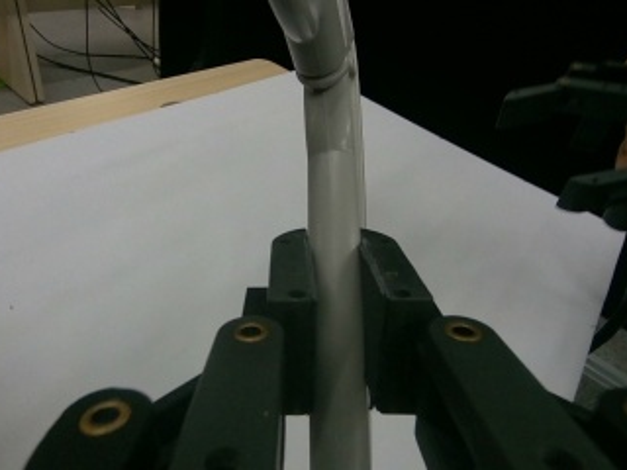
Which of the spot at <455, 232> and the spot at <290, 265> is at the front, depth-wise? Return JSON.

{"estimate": "spot at <290, 265>"}

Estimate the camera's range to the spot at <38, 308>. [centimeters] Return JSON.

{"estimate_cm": 27.7}

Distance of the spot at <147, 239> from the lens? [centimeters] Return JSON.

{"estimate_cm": 34.4}

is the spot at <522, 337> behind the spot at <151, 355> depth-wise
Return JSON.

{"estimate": true}

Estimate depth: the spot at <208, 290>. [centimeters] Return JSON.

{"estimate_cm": 32.2}

